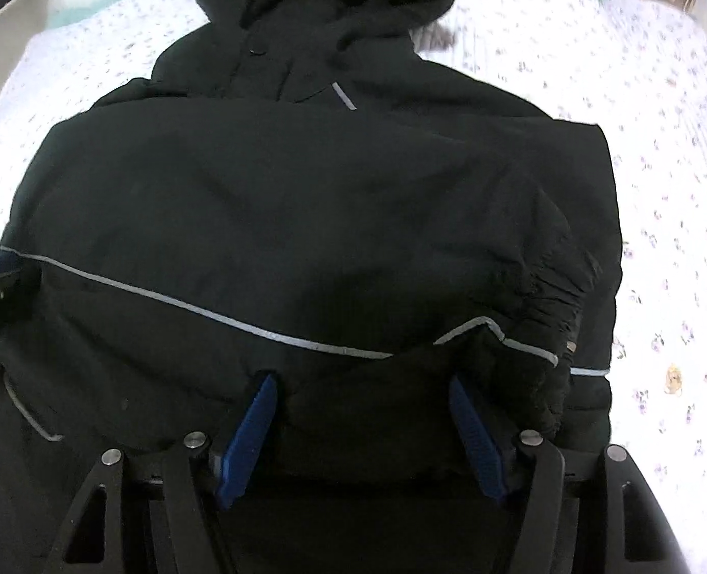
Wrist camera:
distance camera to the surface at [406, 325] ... 4.6 in
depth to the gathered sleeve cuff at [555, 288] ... 4.0 in
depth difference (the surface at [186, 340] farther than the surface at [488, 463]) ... 2.3 in
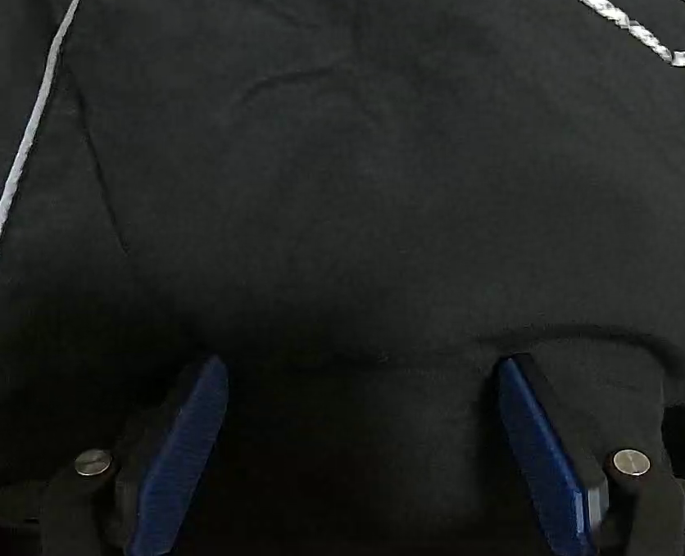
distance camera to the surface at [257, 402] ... 4.6 in
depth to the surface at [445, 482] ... 4.2 in
